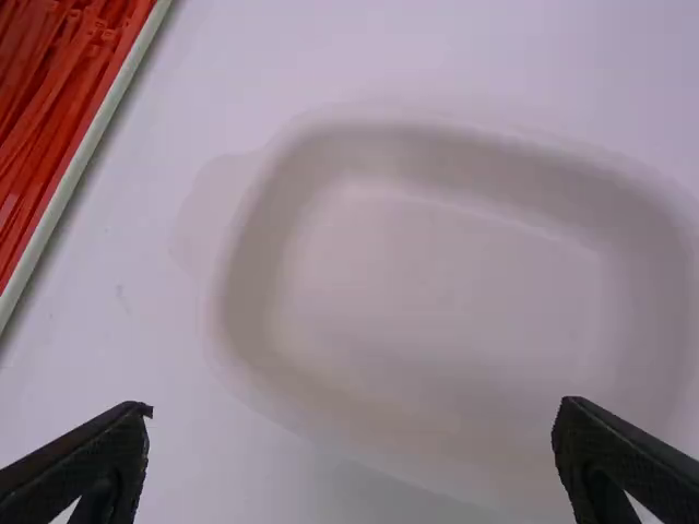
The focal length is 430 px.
**Question:** What's the range from the camera to the dish at (437,296)?
a) 38.0 centimeters b) 10.8 centimeters c) 5.7 centimeters d) 20.2 centimeters
**Answer:** d

**Question:** What's the range from the camera to point (317,300)?
a) 14.1 centimeters b) 45.9 centimeters c) 20.9 centimeters d) 31.0 centimeters
**Answer:** c

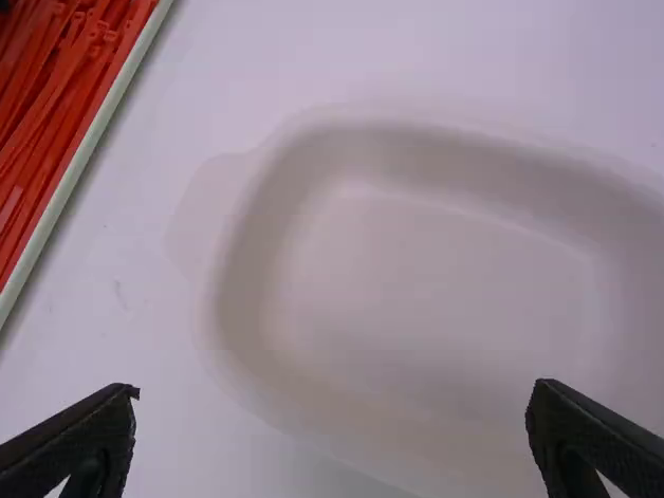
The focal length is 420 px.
**Question:** What's the range from the camera to the dish at (415,137)?
a) 19.1 centimeters b) 34.8 centimeters c) 115.7 centimeters d) 63.5 centimeters
**Answer:** a

**Question:** What's the range from the camera to point (598,145)?
a) 94.7 centimeters b) 57.5 centimeters c) 21.1 centimeters d) 34.9 centimeters
**Answer:** c

